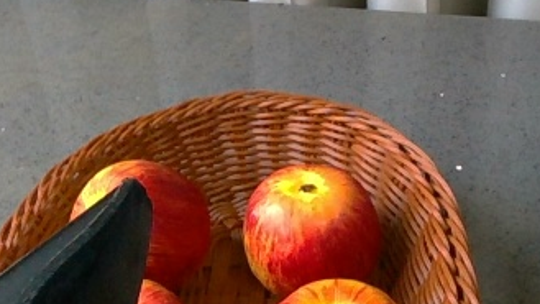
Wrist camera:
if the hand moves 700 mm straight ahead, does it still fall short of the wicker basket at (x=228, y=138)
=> No
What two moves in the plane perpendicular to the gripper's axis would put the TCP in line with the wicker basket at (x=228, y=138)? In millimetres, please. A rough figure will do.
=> 87 mm to the left, 185 mm down
